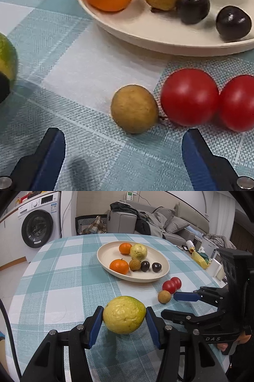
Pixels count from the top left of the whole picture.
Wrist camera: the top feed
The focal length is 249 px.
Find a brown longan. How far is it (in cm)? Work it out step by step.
Position in the image: (135, 109)
Edge pixels: (121, 87), (146, 131)
Size in the image = sqrt((146 - 121)**2 + (131 - 87)**2) = 51 px
Real size ~ 2.7 cm
Depth = focal length * real size / size in the image = 249 * 2.7 / 51 = 13.2 cm
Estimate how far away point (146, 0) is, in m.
0.192
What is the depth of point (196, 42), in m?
0.171
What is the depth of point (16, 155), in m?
0.137
